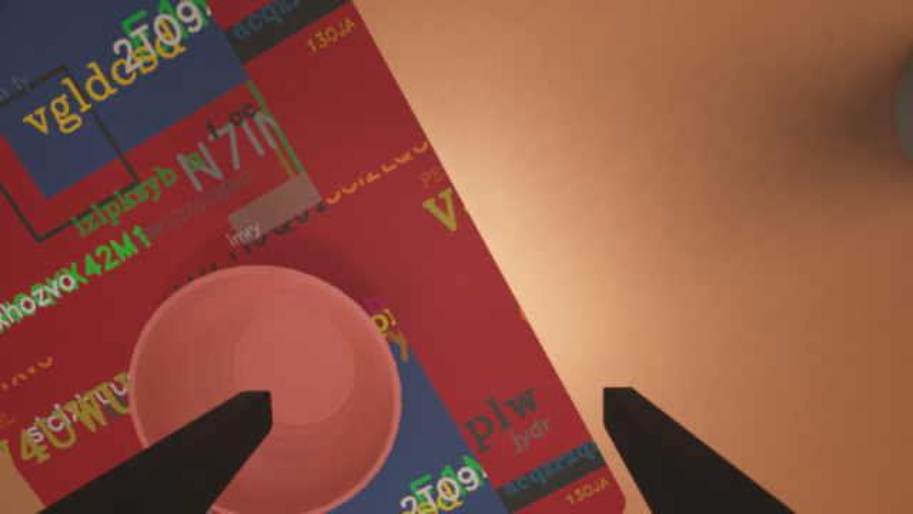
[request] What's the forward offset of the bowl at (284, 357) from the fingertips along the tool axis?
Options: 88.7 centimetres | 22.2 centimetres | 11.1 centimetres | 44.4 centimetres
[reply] 11.1 centimetres
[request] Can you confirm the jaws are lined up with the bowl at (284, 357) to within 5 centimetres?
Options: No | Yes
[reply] No
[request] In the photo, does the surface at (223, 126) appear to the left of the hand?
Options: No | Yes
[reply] Yes
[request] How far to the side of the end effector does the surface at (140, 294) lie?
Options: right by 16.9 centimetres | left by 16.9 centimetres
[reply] left by 16.9 centimetres
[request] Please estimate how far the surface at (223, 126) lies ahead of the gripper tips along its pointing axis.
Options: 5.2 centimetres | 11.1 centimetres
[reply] 11.1 centimetres
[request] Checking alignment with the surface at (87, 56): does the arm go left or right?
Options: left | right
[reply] left
